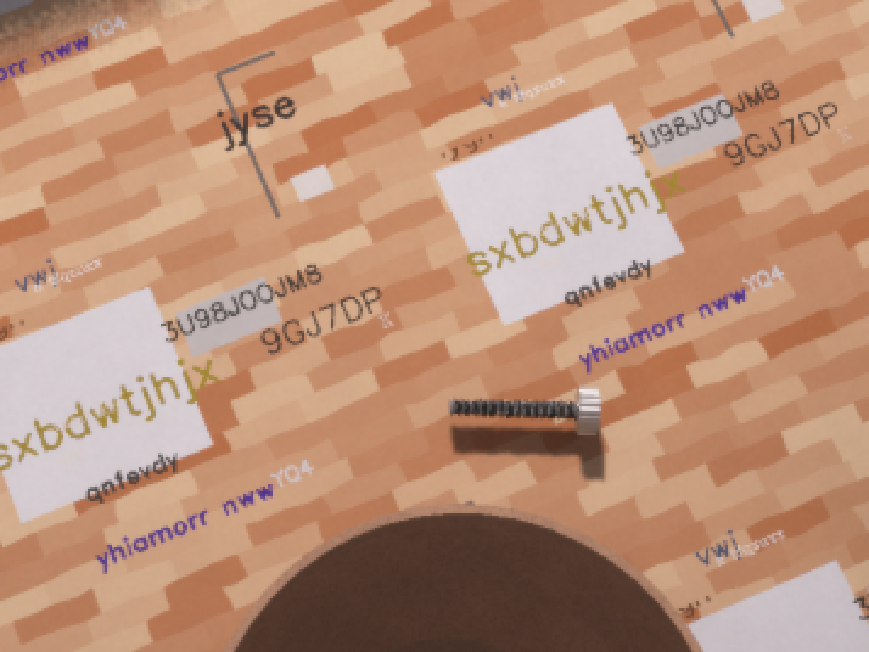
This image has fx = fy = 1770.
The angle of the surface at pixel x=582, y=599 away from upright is 22°.
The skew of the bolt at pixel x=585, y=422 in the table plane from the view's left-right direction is 1°.
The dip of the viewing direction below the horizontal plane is 75°.
